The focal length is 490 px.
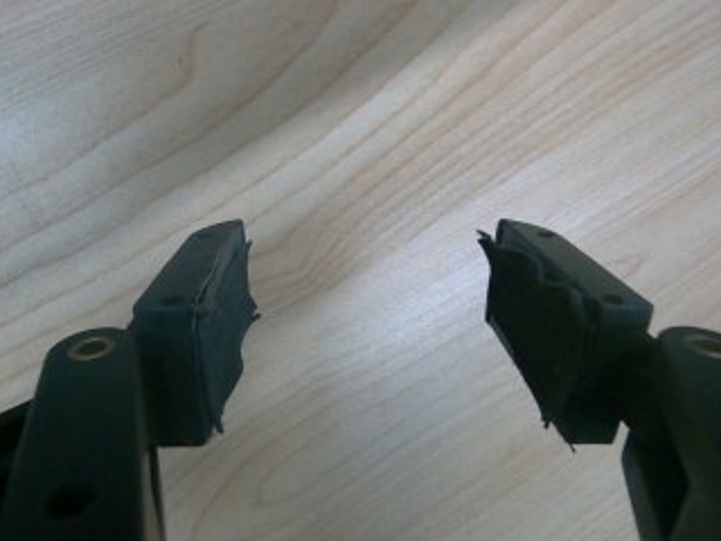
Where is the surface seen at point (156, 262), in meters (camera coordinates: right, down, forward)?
(-0.058, -0.002, 0.137)

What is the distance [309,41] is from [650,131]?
122 mm

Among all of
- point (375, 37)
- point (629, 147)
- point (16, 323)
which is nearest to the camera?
point (16, 323)

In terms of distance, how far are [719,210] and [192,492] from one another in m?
0.20

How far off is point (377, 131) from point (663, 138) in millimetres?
105

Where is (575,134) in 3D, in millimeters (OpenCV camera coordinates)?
(73, -46, 169)

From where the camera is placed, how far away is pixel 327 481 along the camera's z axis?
151 mm

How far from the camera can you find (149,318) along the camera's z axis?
0.07 metres

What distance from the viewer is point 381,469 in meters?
0.15

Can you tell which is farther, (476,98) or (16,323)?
(476,98)

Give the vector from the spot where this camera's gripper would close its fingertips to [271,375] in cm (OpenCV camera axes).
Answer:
(-2.7, 3.6, 3.8)

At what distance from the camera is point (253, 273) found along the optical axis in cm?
14.4

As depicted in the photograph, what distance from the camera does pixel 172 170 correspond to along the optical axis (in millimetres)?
138

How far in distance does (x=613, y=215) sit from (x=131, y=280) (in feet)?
0.52

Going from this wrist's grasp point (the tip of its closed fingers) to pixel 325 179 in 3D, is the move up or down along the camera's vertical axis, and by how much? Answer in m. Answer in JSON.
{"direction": "up", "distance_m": 0.023}

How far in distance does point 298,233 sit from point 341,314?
0.03 metres

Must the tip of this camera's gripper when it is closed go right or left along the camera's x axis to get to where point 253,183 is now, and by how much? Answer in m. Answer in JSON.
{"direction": "left", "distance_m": 0.031}

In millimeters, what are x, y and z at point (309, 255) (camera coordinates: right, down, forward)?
(-16, -4, 148)

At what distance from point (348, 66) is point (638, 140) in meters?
0.11

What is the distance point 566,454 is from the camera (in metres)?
0.17

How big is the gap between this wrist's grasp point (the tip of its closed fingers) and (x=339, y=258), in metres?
0.04

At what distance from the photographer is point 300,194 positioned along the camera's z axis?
14.7cm

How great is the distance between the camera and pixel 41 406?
6.1 centimetres

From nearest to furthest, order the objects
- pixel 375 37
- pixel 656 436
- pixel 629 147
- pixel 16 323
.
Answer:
pixel 656 436, pixel 16 323, pixel 375 37, pixel 629 147

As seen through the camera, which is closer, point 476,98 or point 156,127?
point 156,127

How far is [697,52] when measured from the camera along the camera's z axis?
0.18 m

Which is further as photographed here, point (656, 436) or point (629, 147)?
point (629, 147)
